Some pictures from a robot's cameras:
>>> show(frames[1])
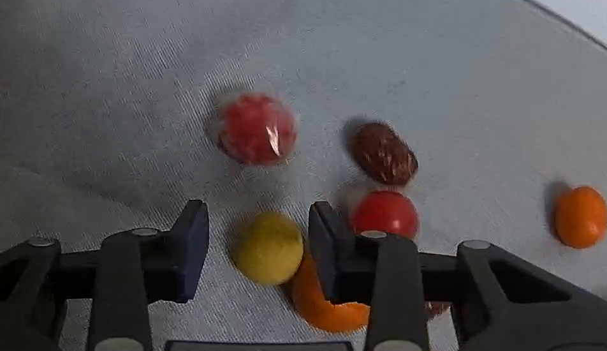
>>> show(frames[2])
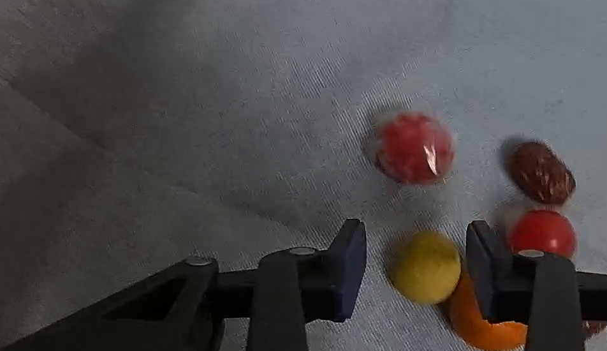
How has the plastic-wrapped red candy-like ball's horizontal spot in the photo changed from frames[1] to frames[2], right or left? right
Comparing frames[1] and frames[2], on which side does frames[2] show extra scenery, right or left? left
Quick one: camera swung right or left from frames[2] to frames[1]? right
